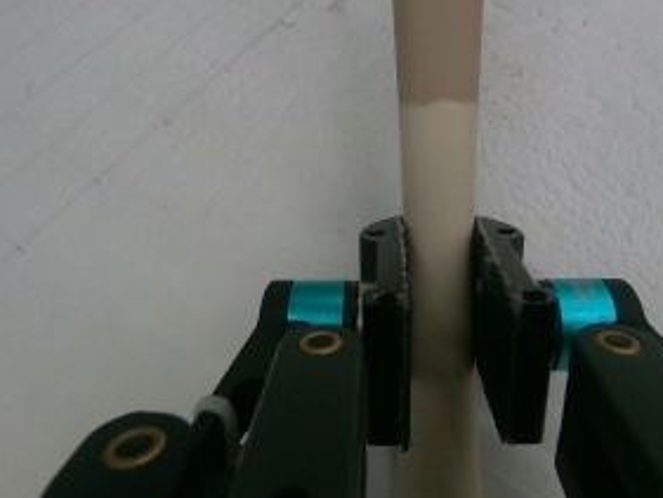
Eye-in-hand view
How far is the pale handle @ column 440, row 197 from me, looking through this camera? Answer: roughly 3.4in
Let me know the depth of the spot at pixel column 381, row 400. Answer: roughly 2.8in
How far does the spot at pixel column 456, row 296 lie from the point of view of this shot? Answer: roughly 3.4in
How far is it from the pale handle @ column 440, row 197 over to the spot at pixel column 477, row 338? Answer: roughly 1.0in
